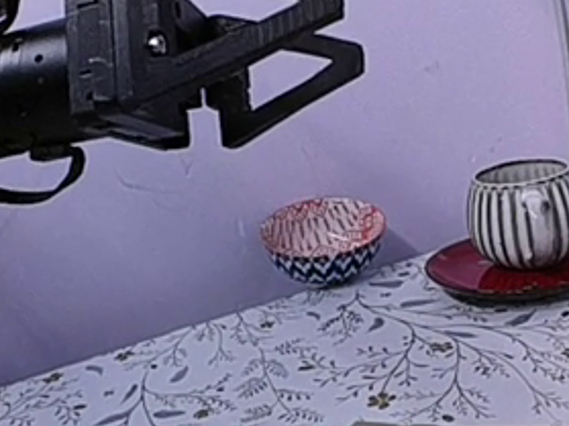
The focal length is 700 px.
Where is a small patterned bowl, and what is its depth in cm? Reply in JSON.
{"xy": [321, 241], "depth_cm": 62.7}
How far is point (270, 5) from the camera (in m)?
0.604
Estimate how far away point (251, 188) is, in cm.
65.7
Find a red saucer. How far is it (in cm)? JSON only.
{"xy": [457, 265], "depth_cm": 57.2}
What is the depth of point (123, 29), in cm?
20.8
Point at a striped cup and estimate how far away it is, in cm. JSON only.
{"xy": [525, 200], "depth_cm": 49.9}
